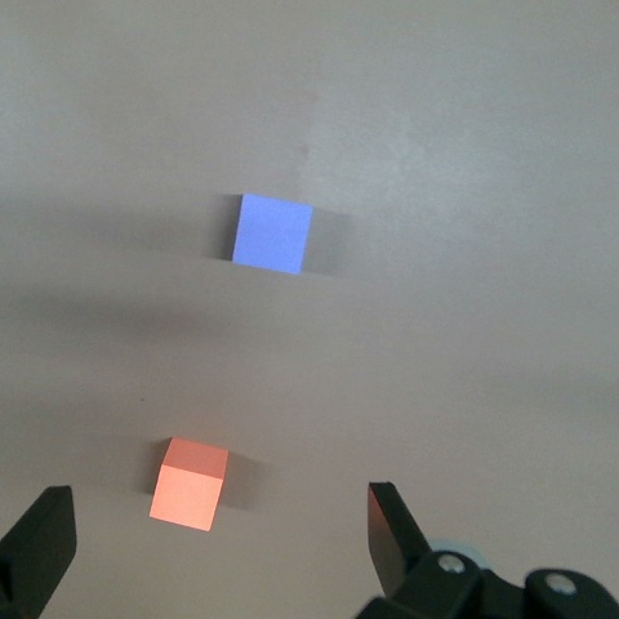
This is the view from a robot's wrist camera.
In image space from the wrist cam, does the gripper go up or down toward the purple block @ (272, 234)? Return JSON. -> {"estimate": "up"}
How big is the gap between the gripper tips and the orange block @ (188, 484)? (in cm) Return JSON. -> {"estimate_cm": 34.0}
Where does the purple block @ (272, 234) sit, left or right, with respect to the gripper? Return JSON. -> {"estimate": "right"}
how much further does the gripper need to advance to be level with the purple block @ (272, 234)
(in cm) Return JSON. -> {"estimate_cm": 27.4}
